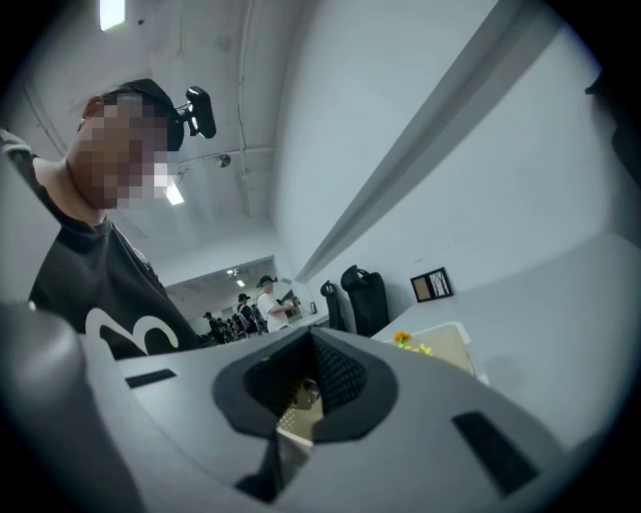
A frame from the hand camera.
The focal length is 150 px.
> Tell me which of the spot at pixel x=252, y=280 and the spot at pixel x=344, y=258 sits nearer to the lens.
The spot at pixel x=344, y=258.
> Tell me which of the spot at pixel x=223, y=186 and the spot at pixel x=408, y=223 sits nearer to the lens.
The spot at pixel x=408, y=223.
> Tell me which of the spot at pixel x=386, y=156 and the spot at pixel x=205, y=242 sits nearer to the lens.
The spot at pixel x=386, y=156.
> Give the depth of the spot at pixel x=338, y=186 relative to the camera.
~0.95 m.
